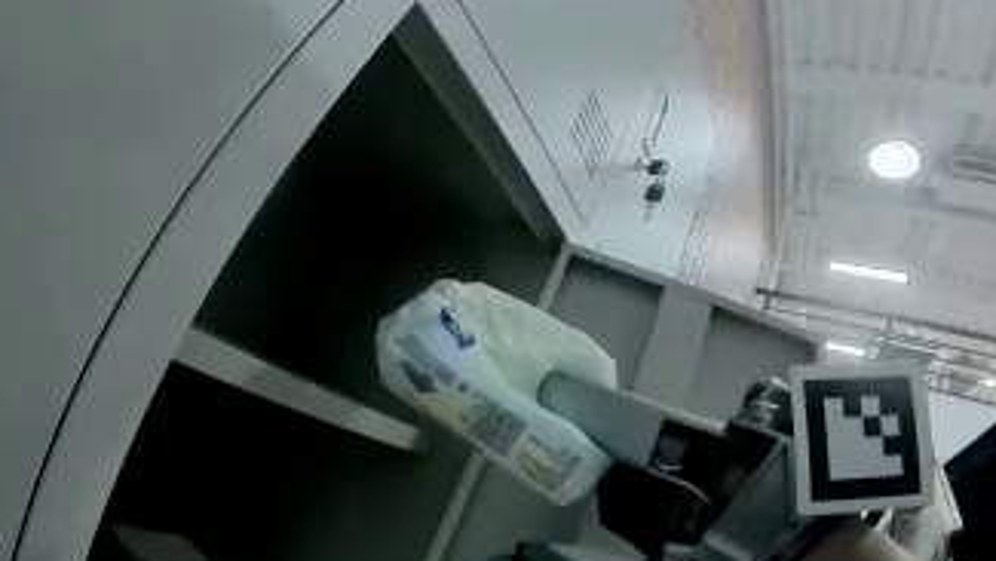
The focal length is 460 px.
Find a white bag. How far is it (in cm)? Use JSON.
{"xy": [467, 354], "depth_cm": 24.0}
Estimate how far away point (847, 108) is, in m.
3.651
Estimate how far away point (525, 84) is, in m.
0.321
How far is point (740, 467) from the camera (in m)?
0.191
